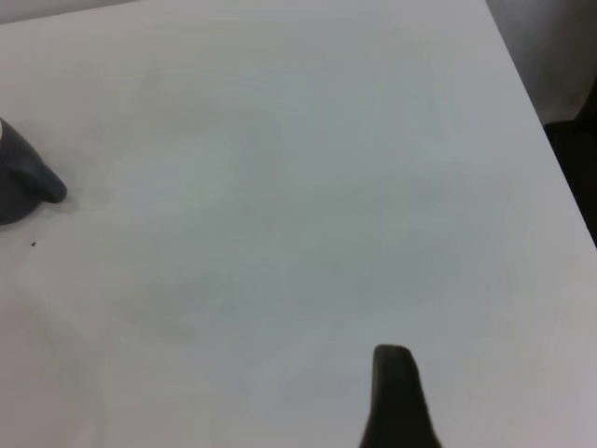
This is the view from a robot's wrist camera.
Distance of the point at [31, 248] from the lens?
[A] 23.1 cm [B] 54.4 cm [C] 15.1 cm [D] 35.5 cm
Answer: B
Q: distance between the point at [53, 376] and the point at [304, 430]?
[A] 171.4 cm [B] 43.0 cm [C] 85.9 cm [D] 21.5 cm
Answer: D
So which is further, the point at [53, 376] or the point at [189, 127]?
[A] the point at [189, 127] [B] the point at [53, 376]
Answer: A
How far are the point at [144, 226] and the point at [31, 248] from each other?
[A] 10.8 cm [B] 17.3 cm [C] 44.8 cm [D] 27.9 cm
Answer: A
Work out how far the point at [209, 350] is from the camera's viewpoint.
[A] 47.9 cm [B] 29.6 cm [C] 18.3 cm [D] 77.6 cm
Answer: A
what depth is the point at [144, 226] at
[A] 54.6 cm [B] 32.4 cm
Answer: A
